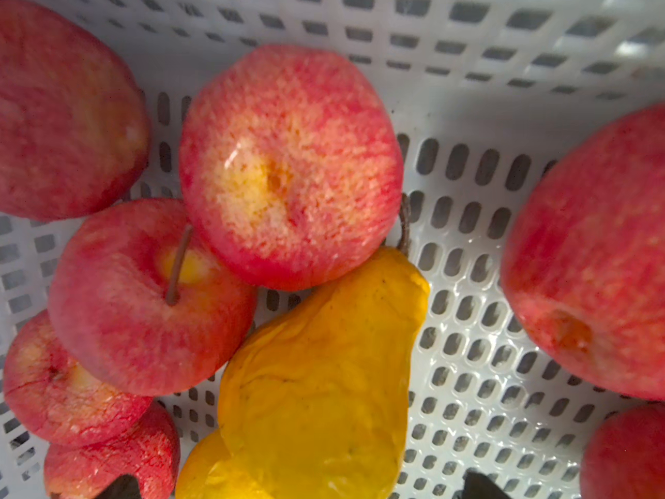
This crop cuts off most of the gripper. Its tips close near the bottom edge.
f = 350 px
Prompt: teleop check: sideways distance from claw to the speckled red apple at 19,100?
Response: 0.066 m to the left

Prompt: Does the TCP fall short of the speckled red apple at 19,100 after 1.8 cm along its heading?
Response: Yes

